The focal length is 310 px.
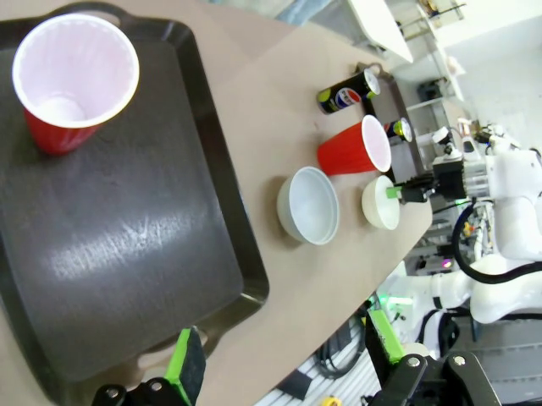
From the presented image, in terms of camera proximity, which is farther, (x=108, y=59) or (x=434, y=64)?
(x=434, y=64)

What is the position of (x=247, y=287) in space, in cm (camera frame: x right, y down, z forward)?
(-2.2, 10.1, 39.0)

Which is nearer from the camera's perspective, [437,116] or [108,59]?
[108,59]

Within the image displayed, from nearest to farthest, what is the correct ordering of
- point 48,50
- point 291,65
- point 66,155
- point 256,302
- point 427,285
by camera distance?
point 48,50 → point 66,155 → point 256,302 → point 291,65 → point 427,285

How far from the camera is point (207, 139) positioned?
1.231ft

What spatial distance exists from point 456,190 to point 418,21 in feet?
10.738

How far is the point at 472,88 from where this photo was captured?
280.8cm

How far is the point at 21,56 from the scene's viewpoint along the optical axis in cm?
14.3

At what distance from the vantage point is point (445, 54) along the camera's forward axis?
2541 millimetres

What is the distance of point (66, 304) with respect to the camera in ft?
0.775

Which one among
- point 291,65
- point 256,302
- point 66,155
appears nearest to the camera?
point 66,155

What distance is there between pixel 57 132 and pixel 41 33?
0.079 m

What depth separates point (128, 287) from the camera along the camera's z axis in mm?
287

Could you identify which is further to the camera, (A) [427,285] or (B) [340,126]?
(A) [427,285]

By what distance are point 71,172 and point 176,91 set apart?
6.86 inches

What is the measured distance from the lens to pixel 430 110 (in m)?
2.867

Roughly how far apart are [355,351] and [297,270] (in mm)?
508

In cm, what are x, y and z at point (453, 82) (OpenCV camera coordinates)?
(190.7, -128.4, 250.8)

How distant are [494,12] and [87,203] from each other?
3698 millimetres

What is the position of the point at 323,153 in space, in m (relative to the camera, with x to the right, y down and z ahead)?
(0.102, -0.097, 0.518)

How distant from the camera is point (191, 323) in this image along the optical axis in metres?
0.331

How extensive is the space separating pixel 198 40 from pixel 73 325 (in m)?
0.403

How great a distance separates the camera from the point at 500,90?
2.609 m
